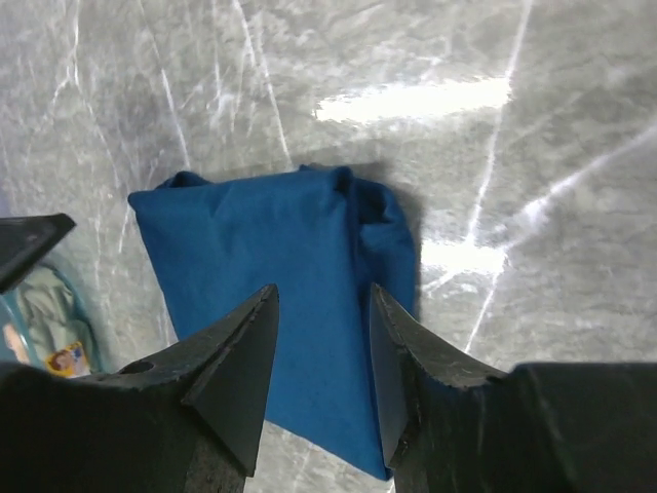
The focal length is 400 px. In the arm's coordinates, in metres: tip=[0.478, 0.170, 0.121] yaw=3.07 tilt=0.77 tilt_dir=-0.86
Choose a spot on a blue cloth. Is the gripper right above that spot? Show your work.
Blue cloth: pixel (322, 233)
Where the gripper would land: (434, 223)
Offset right in the picture ≈ -0.053 m
Offset up in the picture ≈ -0.007 m
Picture right, in the arm's axes = (cos(yaw), sin(yaw)) = (cos(3.07), sin(3.07)) = (-0.997, 0.072)
Picture up, in the arm's axes = (-sin(yaw), cos(yaw)) = (-0.072, -0.997)
Move = offset right · picture right + offset up · picture up = -0.053 · (-0.997, 0.072) + (-0.007) · (-0.072, -0.997) = (0.053, 0.003) m
New position = tip + move = (0.478, 0.170) + (0.053, 0.003) = (0.531, 0.173) m
Distance to move = √(0.053² + 0.003²) = 0.053 m
Lined up (within 0.02 m)? 0.053 ≥ 0.02, so no
